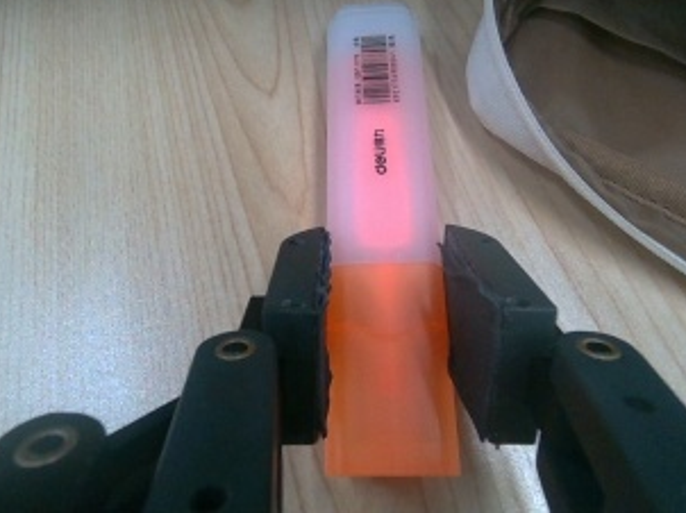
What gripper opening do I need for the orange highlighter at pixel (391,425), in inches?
0.8 inches.

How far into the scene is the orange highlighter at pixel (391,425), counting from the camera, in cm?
7.5 centimetres.

